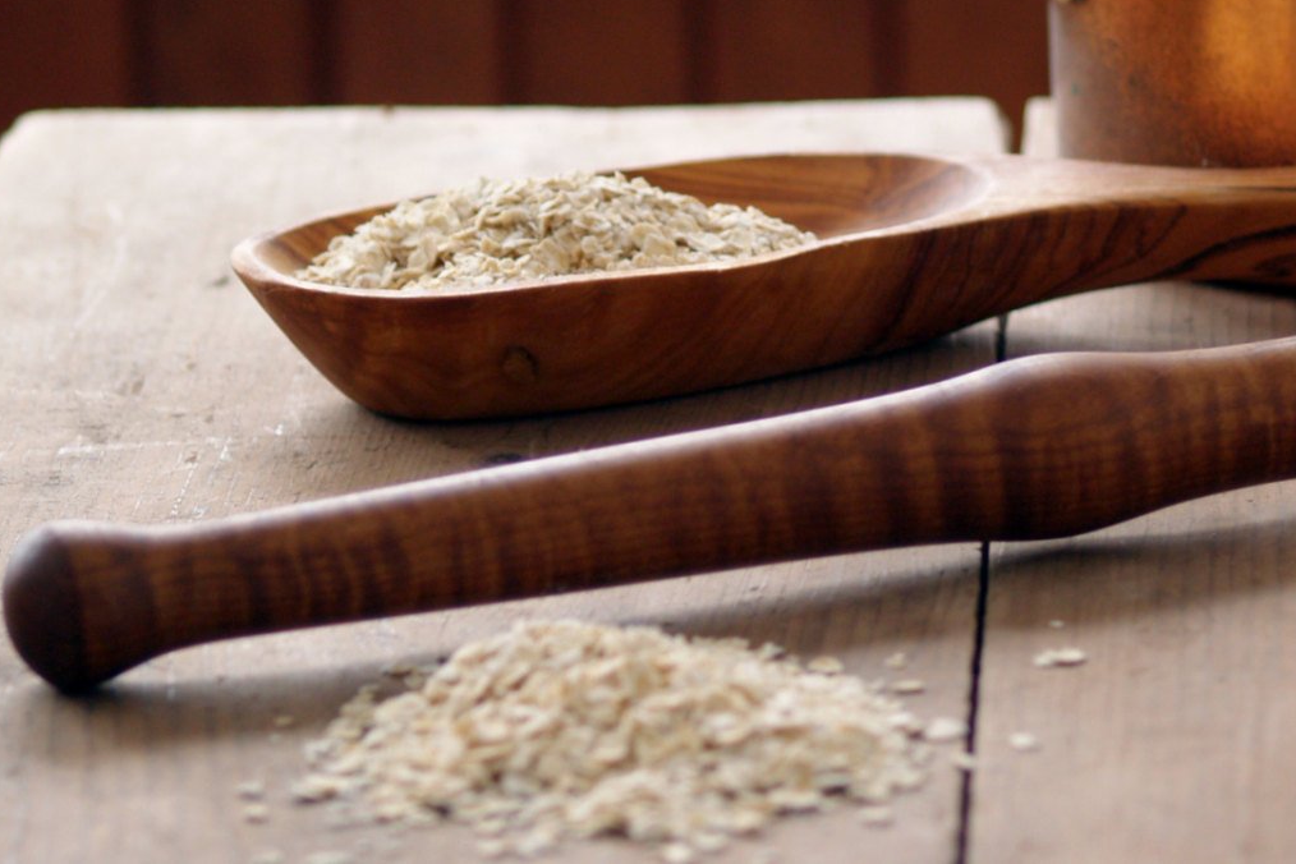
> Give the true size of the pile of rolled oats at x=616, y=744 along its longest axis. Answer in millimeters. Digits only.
100
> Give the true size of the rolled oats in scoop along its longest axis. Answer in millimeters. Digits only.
103
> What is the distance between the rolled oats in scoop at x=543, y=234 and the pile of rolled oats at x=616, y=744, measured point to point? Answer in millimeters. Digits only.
175
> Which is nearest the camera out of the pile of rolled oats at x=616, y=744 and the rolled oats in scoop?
pile of rolled oats
